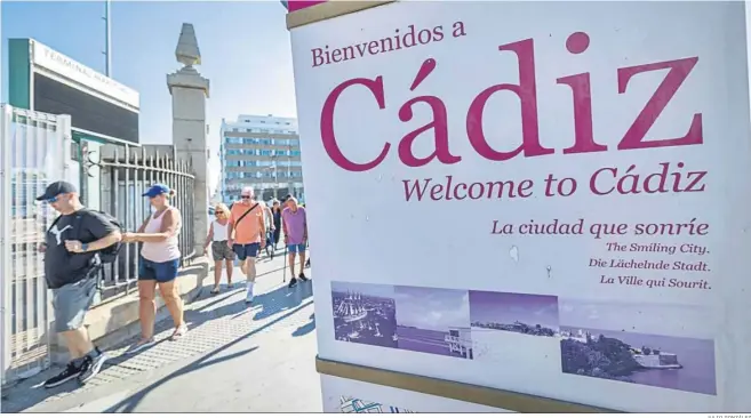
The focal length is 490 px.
Relative to the camera, the backpack @ (104, 251) sits at a depth of 4.12 m.
The camera's distance to pixel (540, 263) comes out to 2.03 m.
From where the picture was taken, pixel (730, 107) is about 1.78 m away.
The man in black t-shirt @ (76, 275) is at a depth of 3.93 m.
Relative to the camera, pixel (1, 358) sits at a depth of 3.93 m.
The camera's distance to pixel (509, 312) comes out to 2.10 m.
